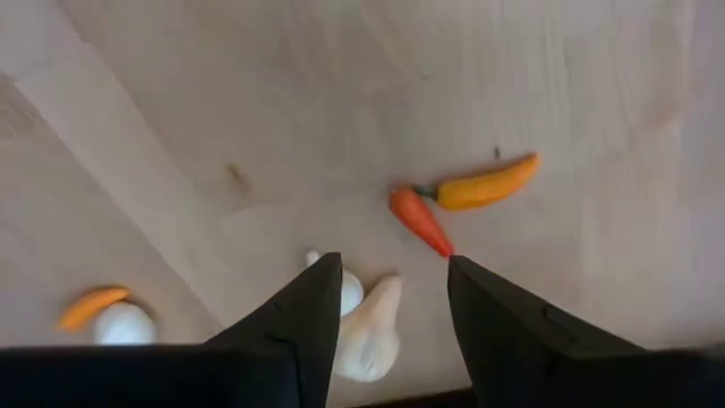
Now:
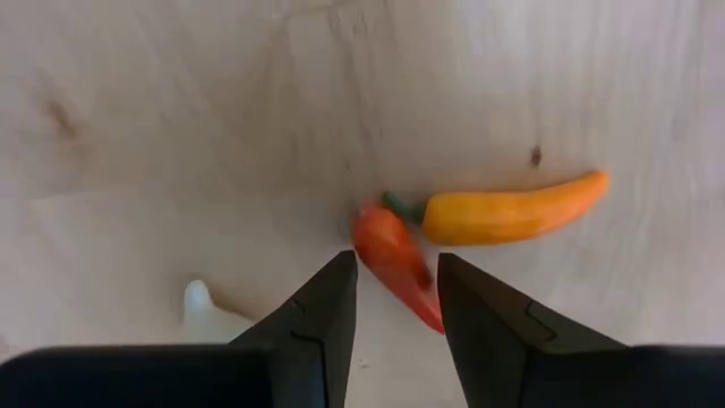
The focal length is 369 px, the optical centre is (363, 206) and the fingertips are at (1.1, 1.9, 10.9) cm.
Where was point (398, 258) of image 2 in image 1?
[422, 218]
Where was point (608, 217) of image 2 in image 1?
[546, 178]
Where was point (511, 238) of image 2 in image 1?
[488, 202]
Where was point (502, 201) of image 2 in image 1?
[480, 181]
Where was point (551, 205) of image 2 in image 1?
[509, 179]
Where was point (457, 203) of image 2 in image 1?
[455, 186]
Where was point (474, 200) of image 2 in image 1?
[464, 183]
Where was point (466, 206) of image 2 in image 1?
[460, 187]
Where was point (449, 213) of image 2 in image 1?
[451, 192]
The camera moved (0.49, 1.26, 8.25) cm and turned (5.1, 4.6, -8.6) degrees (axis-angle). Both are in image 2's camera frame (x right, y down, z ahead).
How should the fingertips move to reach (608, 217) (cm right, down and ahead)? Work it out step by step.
Match in image 1: (546, 178)
Lens distortion: small
Without the rotation = (546, 178) rotated by (-5.1, -4.6, 8.6) degrees = (510, 236)
Shift in x = 510 - 608 = -98 px
Pixels from centre = 510 - 363 = 147 px
Depth = (focal length * move right - pixels from centre * move ahead) / shift = (369 * 0.49 - 147 * 8.25) / (-98) = (180.81 - 1212.75) / (-98) = -1031.94 / (-98) = 10.5 cm
Right of the camera = (x - centre x) * depth / focal length = (608 - 363) * 10.5 / 369 = 7.0 cm
Down from the camera = (y - centre y) * depth / focal length = (217 - 206) * 10.5 / 369 = 0.3 cm
From the fingertips = (right, down, depth) - fingertips = (7.0, 0.3, 10.5) - (1.1, 1.9, 10.9) = (5.9, -1.6, -0.4) cm
Between the fingers? no
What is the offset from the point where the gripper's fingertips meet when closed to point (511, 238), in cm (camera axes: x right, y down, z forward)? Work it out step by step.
Match in image 1: (488, 202)
Lens distortion: small
Without the rotation = (488, 202) rotated by (-5.1, -4.6, 8.6) degrees = (453, 251)
Shift in x = 453 - 511 = -58 px
Pixels from centre = 453 - 363 = 90 px
Depth = (focal length * move right - pixels from centre * move ahead) / shift = (369 * 0.49 - 90 * 8.25) / (-58) = (180.81 - 742.5) / (-58) = -561.69 / (-58) = 9.7 cm
Right of the camera = (x - centre x) * depth / focal length = (511 - 363) * 9.7 / 369 = 3.9 cm
Down from the camera = (y - centre y) * depth / focal length = (238 - 206) * 9.7 / 369 = 0.8 cm
From the fingertips = (right, down, depth) - fingertips = (3.9, 0.8, 9.7) - (1.1, 1.9, 10.9) = (2.8, -1.1, -1.2) cm
Between the fingers? maybe
